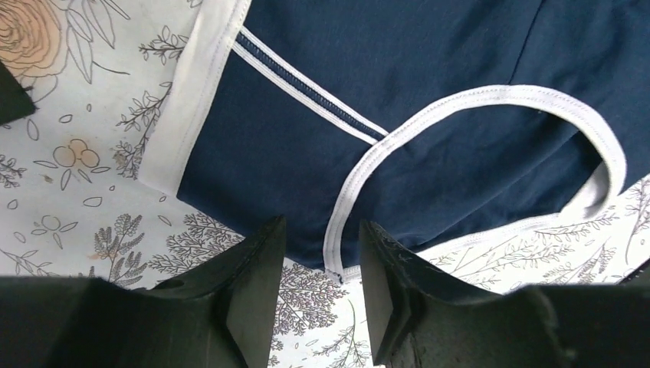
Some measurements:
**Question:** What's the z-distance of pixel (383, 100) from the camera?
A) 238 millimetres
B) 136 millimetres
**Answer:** B

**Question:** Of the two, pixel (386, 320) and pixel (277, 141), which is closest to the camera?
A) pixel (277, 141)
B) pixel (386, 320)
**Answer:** B

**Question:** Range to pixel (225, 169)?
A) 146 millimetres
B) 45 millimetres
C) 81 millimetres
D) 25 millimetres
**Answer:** A

